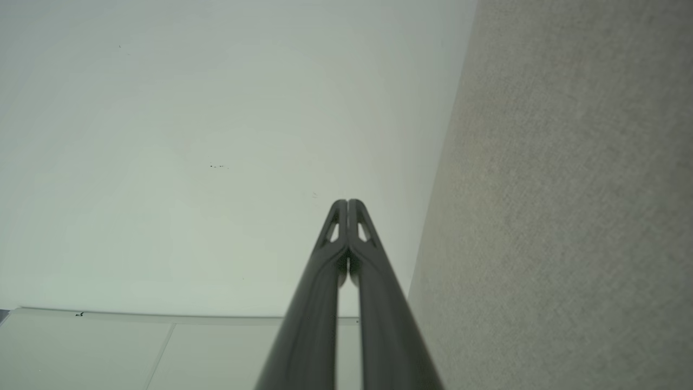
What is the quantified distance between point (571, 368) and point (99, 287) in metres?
1.124

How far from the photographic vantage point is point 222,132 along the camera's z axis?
1.896 feet

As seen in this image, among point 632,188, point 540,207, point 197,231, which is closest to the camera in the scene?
point 632,188

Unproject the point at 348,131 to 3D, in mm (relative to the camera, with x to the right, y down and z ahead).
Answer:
(7, -135, 596)

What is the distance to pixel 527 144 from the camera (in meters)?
0.192

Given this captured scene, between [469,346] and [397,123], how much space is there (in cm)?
44.5

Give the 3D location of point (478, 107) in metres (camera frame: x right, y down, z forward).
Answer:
(0.135, -0.085, 0.265)

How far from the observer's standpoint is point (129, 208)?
66.0 centimetres

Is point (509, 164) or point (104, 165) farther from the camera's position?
point (104, 165)

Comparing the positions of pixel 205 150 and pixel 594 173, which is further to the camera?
pixel 205 150

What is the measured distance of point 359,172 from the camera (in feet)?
2.088

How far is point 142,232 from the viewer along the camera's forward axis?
27.34 inches

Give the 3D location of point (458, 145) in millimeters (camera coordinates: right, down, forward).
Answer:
(135, -55, 316)

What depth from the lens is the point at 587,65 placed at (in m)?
0.142

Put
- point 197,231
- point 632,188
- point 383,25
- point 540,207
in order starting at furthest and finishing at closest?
point 197,231, point 383,25, point 540,207, point 632,188

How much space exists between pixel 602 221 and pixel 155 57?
693 mm

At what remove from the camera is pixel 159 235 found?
2.302ft

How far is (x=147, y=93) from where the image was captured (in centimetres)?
53.5

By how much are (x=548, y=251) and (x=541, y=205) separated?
0.100 ft

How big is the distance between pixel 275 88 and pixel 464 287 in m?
0.501

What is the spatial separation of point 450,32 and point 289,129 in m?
0.376

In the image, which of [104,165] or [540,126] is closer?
[540,126]

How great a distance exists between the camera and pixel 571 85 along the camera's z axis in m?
0.153
